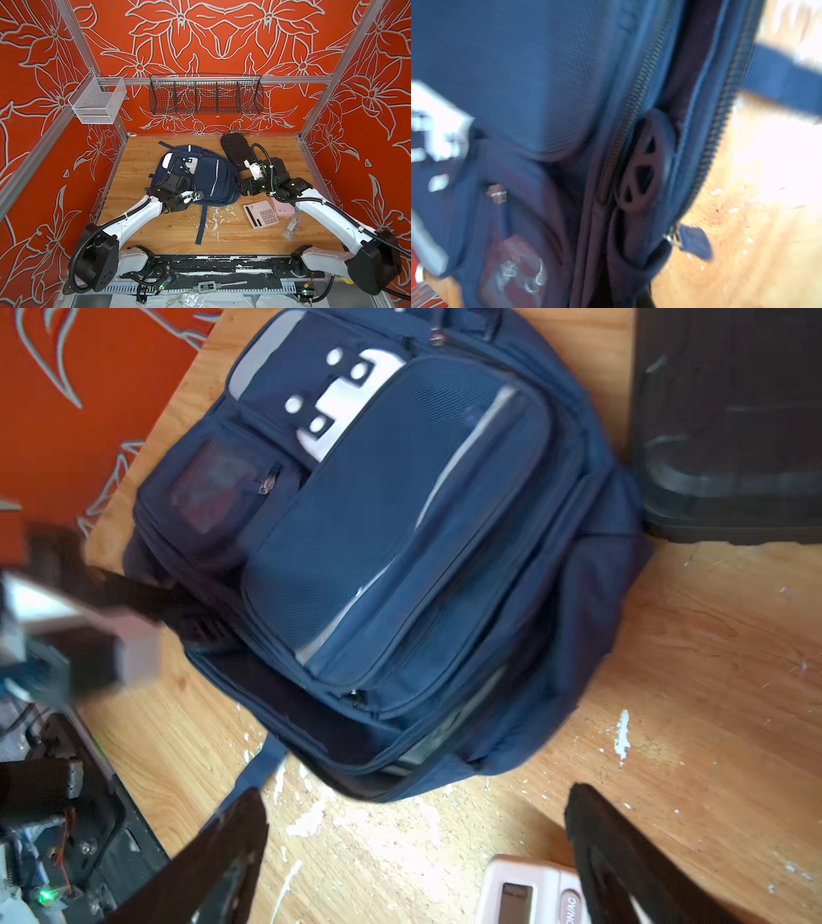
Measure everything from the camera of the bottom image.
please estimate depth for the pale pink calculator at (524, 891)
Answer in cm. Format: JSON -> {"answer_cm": 19.5}
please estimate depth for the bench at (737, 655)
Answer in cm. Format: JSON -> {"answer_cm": 20.8}
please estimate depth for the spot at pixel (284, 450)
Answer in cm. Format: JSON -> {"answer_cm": 32.1}
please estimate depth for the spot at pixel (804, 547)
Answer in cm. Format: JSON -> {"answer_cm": 20.7}
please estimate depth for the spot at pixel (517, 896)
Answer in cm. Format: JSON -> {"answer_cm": 19.5}
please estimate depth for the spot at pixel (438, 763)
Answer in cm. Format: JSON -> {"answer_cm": 20.2}
